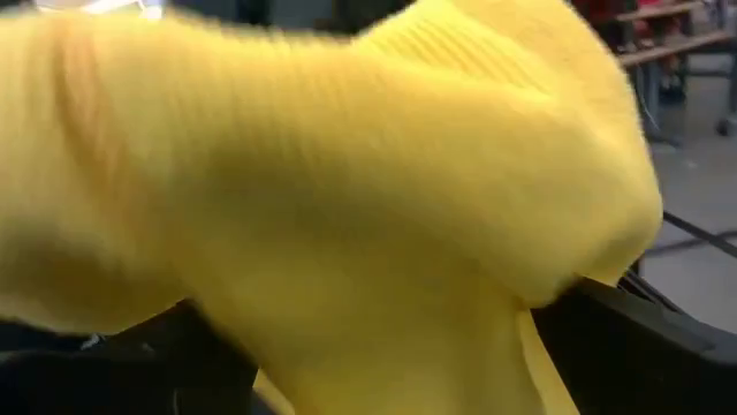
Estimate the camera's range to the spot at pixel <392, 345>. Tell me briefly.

Approximately 8 centimeters.

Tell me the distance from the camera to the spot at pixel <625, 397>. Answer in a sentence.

It's about 7 centimeters away.

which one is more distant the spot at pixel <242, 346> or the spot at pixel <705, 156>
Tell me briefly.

Looks like the spot at pixel <705, 156>.

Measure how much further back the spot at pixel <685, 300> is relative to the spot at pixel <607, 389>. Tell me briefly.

147 centimeters, approximately.

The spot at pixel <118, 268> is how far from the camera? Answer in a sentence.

It's roughly 7 centimeters from the lens.

